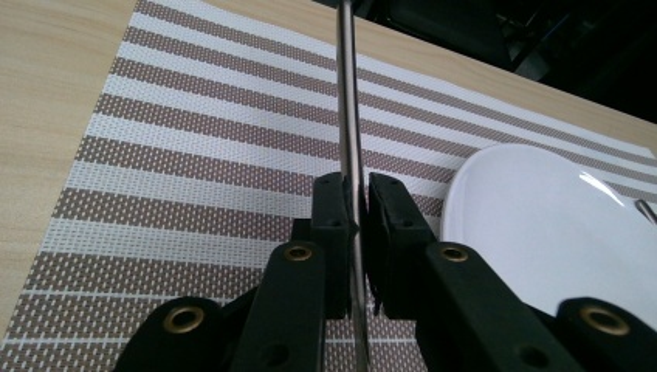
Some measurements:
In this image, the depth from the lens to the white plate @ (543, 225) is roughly 0.193 m.
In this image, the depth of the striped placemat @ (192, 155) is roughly 0.137 m.
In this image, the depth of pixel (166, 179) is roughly 0.128 m.
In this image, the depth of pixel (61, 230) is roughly 0.106 m.
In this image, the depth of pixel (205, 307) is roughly 0.060 m.
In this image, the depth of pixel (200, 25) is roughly 0.179 m.
